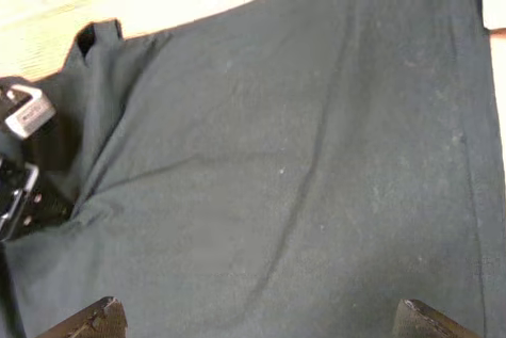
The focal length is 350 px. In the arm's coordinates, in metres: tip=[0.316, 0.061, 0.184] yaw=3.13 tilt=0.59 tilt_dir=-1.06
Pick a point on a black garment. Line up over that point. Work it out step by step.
Black garment: at (284, 174)
Going straight down, the gripper lands at: (336, 251)
Offset right in the picture ≈ -0.043 m
Offset up in the picture ≈ 0.065 m
Picture right, in the arm's axes = (cos(yaw), sin(yaw)) = (cos(3.13), sin(3.13)) = (-1.000, 0.012)
Picture up, in the arm's axes = (-sin(yaw), cos(yaw)) = (-0.012, -1.000)
Move = offset right × picture right + offset up × picture up = -0.043 × (-1.000, 0.012) + 0.065 × (-0.012, -1.000) = (0.042, -0.066) m
Target = tip + move = (0.316, 0.061) + (0.042, -0.066) = (0.358, -0.005) m
Length of the move = √(0.042² + (-0.066)²) = 0.078 m
Lined up before moving (within 0.02 m)? 0.078 ≥ 0.02, so no
